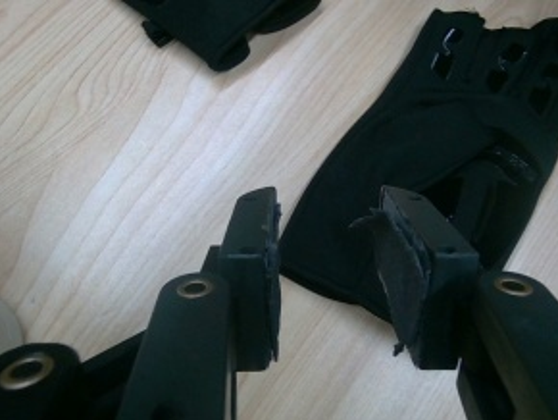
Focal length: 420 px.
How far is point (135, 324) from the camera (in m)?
0.186
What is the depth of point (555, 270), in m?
0.210
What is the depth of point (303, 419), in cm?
17.9
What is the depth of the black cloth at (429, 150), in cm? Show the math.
Actual size ≈ 9.6 cm
Endpoints: (366, 113), (530, 209)
Size in the image = sqrt((530 - 366)^2 + (209 - 113)^2) = 190 px
Distance from the camera = focal length * actual size / size in the image = 420 * 9.6 / 190 = 21.2 cm
